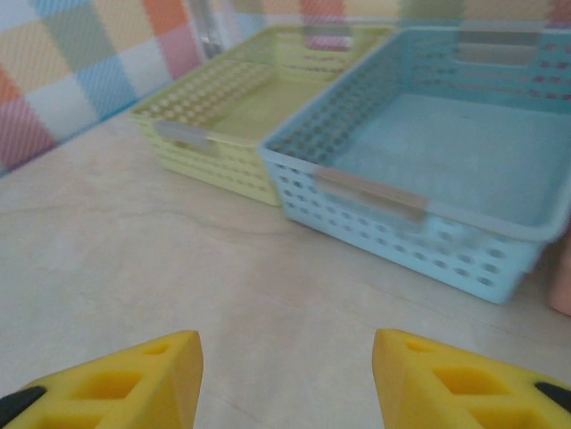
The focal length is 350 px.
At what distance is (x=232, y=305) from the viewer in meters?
0.281

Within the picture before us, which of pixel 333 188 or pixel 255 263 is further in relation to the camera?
pixel 255 263

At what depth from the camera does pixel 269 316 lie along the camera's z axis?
0.267m

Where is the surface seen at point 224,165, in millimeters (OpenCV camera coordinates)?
(-57, -50, 354)

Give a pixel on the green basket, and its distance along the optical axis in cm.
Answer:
[241, 98], 52.9 cm

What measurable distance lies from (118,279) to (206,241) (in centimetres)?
8.8

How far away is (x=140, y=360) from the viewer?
0.241 ft

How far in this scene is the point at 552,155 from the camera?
329 mm

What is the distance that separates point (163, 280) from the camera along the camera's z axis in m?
0.315

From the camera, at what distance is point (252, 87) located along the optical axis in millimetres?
538

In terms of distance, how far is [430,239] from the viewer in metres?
0.232

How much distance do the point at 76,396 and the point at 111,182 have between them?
17.29 inches

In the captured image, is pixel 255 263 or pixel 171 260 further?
pixel 171 260

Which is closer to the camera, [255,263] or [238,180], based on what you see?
[255,263]

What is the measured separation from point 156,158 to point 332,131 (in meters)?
0.251

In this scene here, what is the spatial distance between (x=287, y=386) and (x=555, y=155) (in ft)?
1.056

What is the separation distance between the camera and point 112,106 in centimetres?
67.1

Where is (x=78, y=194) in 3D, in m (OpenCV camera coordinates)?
(-0.263, -0.028, 0.450)
